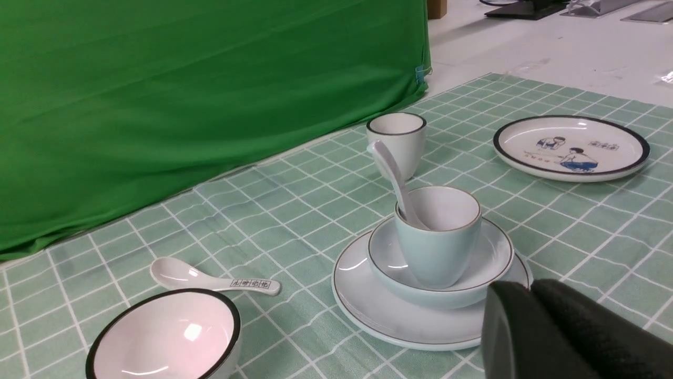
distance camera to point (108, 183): 61.8 cm.
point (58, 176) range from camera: 57.9 cm.
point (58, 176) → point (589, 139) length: 70.4 cm.
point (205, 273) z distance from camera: 50.6 cm.
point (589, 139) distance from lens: 67.6 cm.
